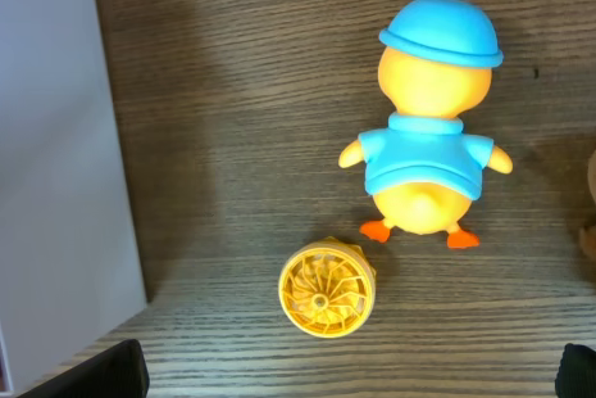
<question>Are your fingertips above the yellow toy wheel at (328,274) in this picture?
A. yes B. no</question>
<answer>B</answer>
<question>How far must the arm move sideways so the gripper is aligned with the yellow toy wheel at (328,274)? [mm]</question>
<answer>14 millimetres to the left.</answer>
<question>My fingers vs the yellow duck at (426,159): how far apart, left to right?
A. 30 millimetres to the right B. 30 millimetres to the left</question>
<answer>A</answer>
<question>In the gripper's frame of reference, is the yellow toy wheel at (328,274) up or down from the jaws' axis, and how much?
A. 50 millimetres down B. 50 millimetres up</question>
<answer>A</answer>
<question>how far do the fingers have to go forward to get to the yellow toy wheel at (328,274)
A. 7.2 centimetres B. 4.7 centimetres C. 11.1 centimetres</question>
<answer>C</answer>
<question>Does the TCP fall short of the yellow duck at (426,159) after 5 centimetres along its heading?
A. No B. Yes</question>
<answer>B</answer>
